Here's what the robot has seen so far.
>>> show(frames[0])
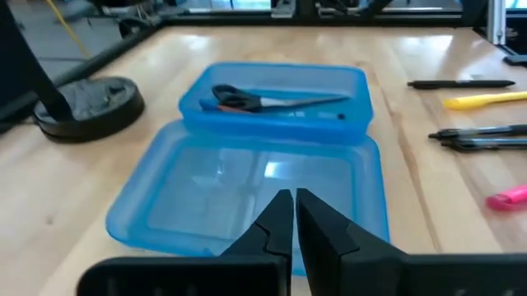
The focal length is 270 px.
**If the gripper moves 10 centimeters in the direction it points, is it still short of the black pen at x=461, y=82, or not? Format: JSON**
{"estimate": true}

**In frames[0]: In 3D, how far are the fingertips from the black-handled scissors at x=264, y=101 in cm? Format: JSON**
{"estimate_cm": 27.1}

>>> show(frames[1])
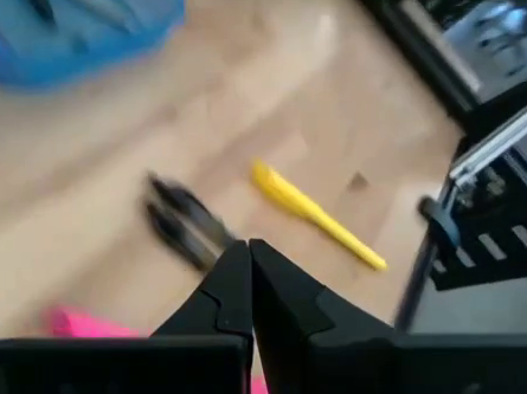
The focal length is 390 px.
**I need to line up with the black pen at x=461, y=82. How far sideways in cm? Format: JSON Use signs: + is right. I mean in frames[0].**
{"right_cm": 27.7}

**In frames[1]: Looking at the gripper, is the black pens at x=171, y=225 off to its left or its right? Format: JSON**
{"estimate": "left"}

